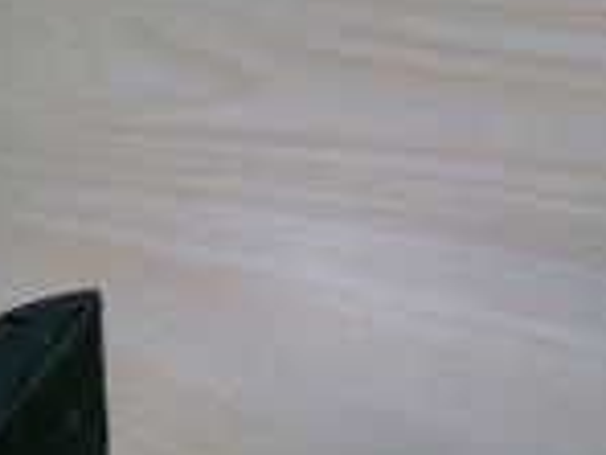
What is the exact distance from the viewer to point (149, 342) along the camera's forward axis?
186 millimetres

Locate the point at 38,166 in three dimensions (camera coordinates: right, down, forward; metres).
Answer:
(-0.071, -0.016, 0.242)

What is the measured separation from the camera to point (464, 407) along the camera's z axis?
147 millimetres

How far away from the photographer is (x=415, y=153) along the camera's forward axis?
7.39 inches

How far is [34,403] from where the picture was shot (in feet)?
0.249

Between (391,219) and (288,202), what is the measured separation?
2.6 centimetres

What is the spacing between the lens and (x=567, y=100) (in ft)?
0.590

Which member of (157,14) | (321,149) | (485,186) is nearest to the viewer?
(485,186)

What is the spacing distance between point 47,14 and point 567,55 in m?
0.176

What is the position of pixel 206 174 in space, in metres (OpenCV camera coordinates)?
(-0.022, -0.012, 0.211)

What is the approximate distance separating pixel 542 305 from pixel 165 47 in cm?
14.2

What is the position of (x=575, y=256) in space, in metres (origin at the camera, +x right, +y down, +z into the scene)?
(0.048, 0.005, 0.157)

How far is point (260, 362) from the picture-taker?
0.558 ft

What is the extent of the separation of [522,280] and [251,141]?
80 millimetres

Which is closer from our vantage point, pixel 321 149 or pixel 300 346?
pixel 300 346

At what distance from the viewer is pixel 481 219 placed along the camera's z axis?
170 mm

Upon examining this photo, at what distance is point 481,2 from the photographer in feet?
0.685

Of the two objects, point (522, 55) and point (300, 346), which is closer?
point (300, 346)

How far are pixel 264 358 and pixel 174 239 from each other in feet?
0.145

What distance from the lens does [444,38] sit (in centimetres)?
20.6

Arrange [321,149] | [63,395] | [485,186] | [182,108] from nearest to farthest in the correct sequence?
[63,395]
[485,186]
[321,149]
[182,108]

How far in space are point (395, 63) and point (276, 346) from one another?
76 mm
